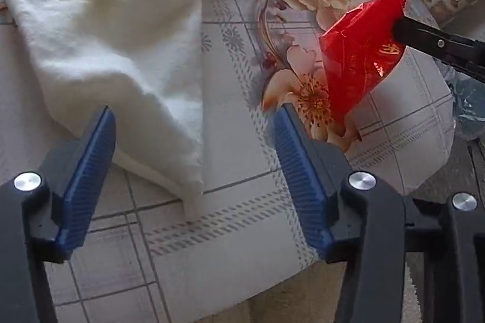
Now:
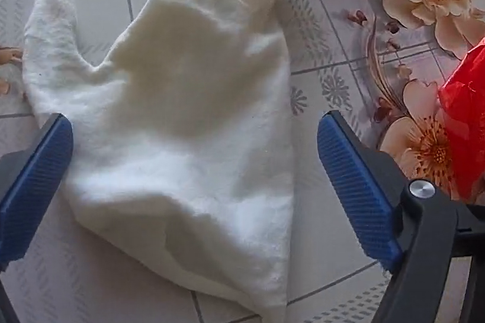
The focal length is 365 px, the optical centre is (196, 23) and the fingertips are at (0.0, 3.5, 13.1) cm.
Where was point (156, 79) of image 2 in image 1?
[108, 3]
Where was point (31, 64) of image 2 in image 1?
out of view
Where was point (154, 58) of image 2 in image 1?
out of view
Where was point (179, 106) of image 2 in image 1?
[123, 25]
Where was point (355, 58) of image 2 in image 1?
[249, 21]
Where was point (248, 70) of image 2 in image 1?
[174, 8]
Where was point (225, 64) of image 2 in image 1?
[159, 0]
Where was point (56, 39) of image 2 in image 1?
out of view
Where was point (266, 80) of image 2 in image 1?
[185, 18]
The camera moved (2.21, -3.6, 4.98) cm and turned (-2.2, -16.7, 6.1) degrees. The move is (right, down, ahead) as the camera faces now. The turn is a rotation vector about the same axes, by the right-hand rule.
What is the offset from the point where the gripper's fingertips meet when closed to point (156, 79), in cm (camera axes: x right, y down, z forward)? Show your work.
Match in image 1: (108, 3)
Lens distortion: small
Corrected for the turn = (108, 3) rotated by (2.2, 16.7, -6.1) degrees = (213, -7)
Shift in y = -7 - 79 = -86 px
Pixels from centre = -7 - 23 = -30 px
Depth = (focal length * move down - pixels from centre * move ahead) / shift = (365 * (-3.6) - (-30) * 4.98) / (-86) = (-1314 - (-149.4)) / (-86) = -1164.6 / (-86) = 13.5 cm
Right of the camera = (x - centre x) * depth / focal length = (156 - 196) * 13.5 / 365 = -1.5 cm
Down from the camera = (y - centre y) * depth / focal length = (79 - 23) * 13.5 / 365 = 2.1 cm
Offset = (right, down, depth) - fingertips = (-1.5, 2.1, 13.5) - (0.0, 3.5, 13.1) = (-1.5, -1.4, 0.4) cm
If I closed now, would that point be between the fingertips? maybe
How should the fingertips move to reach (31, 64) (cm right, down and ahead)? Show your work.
Match in image 1: out of view, so can't triangulate
Estimated depth ≈ 13.7 cm
Right of the camera ≈ -6.7 cm
Down from the camera ≈ 1.7 cm
Offset = (right, down, depth) - fingertips = (-6.7, 1.7, 13.7) - (0.0, 3.5, 13.1) = (-6.7, -1.8, 0.6) cm
If I closed now, would that point be between the fingertips? no
